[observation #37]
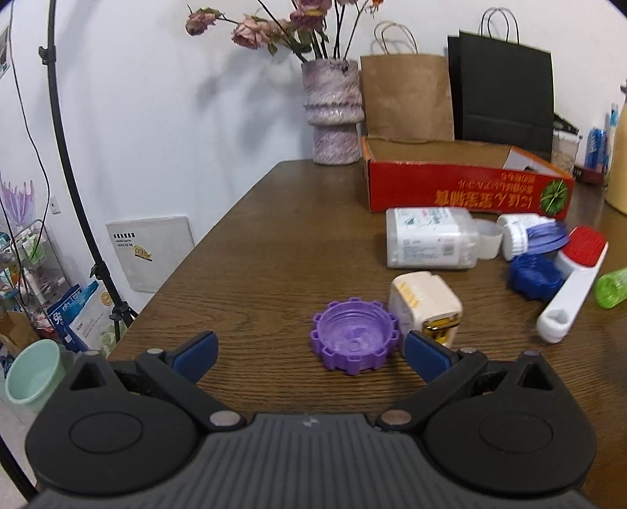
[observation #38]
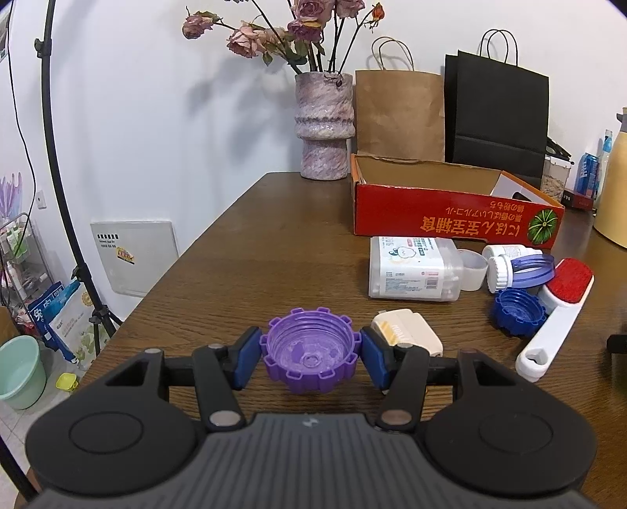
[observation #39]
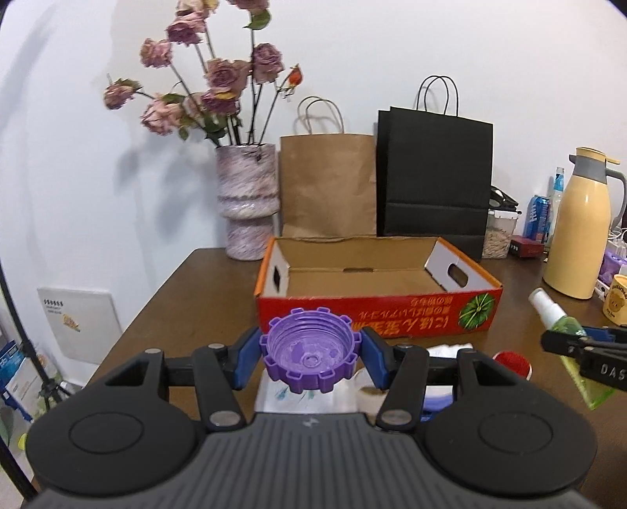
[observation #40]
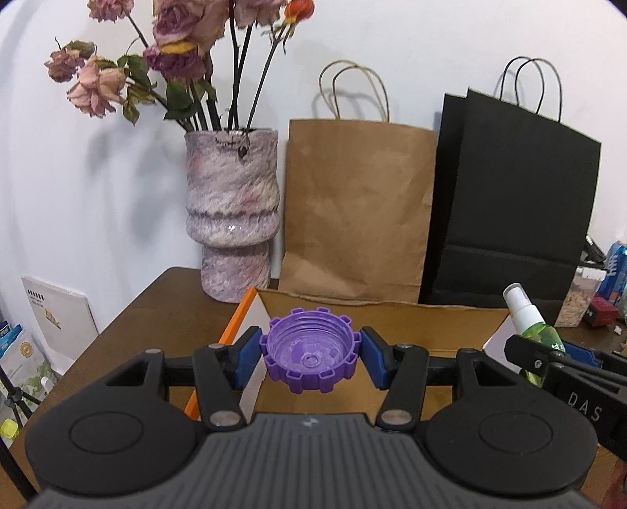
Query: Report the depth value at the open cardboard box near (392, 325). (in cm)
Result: 32.9 centimetres.
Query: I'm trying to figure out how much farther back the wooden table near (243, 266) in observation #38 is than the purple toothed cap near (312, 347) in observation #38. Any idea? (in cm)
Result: 16.9 centimetres.
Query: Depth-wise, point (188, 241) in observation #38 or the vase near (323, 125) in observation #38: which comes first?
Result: The vase near (323, 125) in observation #38.
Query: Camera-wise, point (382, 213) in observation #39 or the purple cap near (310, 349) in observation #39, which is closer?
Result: The purple cap near (310, 349) in observation #39.
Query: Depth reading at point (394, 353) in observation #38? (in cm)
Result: 10.9 centimetres.
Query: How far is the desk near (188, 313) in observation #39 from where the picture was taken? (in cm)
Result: 41.0 centimetres.
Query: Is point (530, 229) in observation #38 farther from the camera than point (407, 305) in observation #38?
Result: Yes.
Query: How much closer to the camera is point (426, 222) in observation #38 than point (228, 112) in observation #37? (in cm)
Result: 34.0 centimetres.
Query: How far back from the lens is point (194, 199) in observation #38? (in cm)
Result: 80.8 centimetres.
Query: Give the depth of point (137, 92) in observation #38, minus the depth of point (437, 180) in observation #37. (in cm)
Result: 31.7 centimetres.
